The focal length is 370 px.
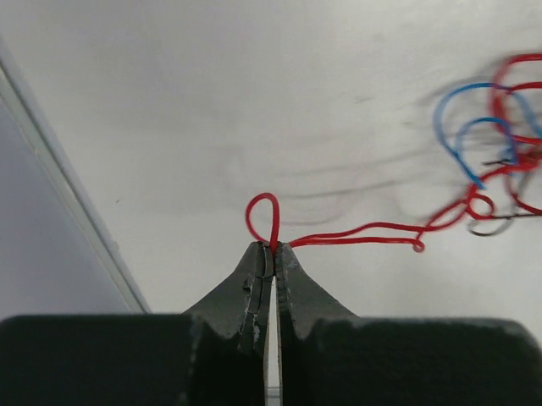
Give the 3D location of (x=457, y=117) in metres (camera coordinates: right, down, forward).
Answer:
(0.097, -0.044, 0.187)

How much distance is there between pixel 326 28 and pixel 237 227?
132 mm

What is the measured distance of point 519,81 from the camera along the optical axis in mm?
174

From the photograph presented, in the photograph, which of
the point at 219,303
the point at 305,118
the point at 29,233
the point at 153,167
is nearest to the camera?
the point at 219,303

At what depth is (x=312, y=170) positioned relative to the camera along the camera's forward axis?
8.40 inches

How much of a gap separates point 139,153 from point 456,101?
178mm

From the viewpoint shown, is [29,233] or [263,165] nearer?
[263,165]

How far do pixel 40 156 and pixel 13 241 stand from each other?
67 mm

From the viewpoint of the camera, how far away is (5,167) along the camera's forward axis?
0.781ft

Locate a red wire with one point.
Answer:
(276,222)

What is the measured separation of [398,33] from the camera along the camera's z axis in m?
0.169

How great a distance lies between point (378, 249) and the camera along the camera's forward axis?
241mm

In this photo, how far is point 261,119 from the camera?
0.655ft

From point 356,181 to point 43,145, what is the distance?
0.193 m

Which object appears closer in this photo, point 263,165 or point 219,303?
point 219,303

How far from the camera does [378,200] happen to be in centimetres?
22.0

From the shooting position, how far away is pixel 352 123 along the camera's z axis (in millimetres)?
195

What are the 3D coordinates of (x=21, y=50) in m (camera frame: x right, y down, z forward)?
(-0.132, -0.081, 0.194)
